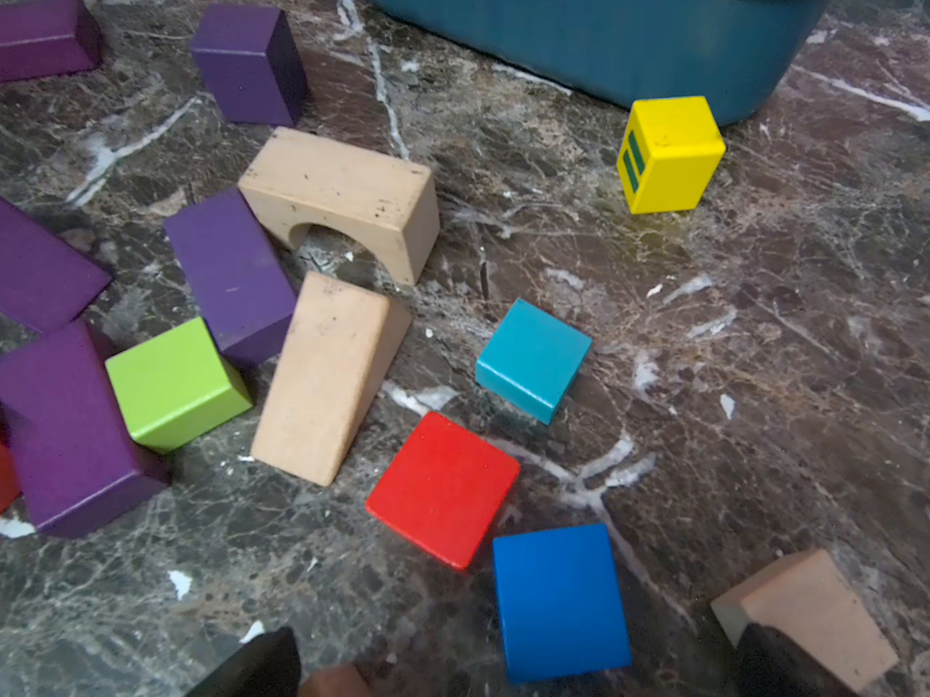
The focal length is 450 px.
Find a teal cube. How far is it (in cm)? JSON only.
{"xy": [533, 359], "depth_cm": 14.9}
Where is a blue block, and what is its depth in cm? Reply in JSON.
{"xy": [557, 604], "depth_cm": 10.6}
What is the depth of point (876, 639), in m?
0.116
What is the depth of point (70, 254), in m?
0.162
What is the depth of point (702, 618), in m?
0.134
